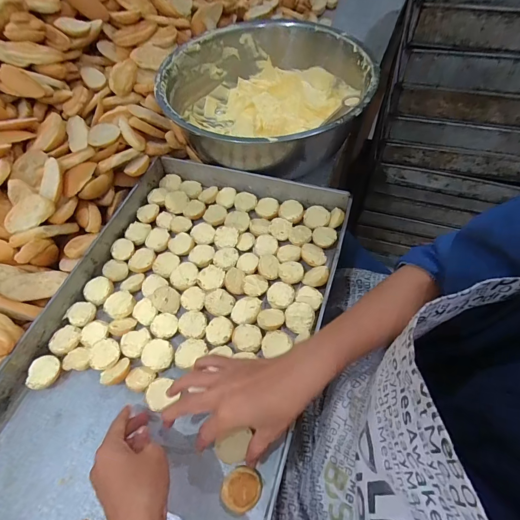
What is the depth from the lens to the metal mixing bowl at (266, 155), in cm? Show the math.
Edge pixels: (154, 92), (376, 92)
Physical size across the line of sight ≈ 42.8 cm
Size in the image = 376 - 154 = 222 px
Focal length ≈ 320 px
Depth = focal length · physical size / size in the image = 320 · 42.8 / 222 = 61.7 cm
